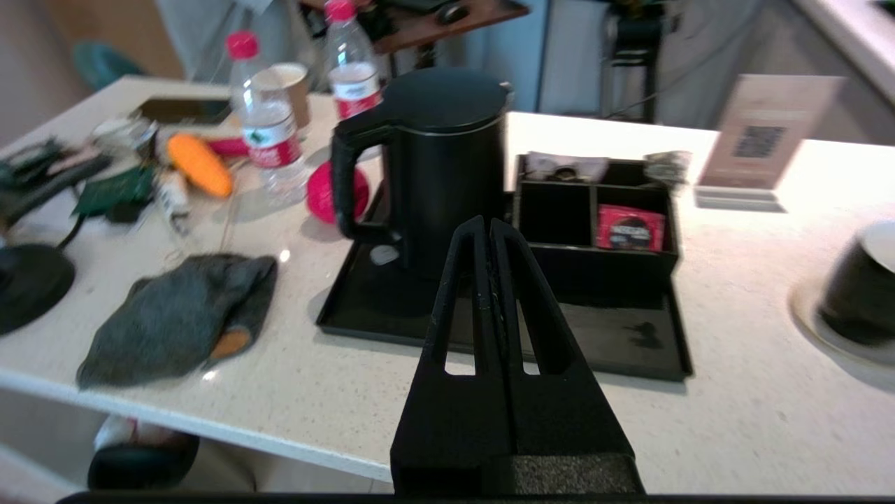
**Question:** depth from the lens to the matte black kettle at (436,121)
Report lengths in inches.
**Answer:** 15.0

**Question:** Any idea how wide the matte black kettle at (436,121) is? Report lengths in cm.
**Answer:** 16.1

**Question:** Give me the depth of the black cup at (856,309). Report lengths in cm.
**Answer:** 41.3

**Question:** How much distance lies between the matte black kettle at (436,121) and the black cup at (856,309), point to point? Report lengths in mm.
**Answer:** 417

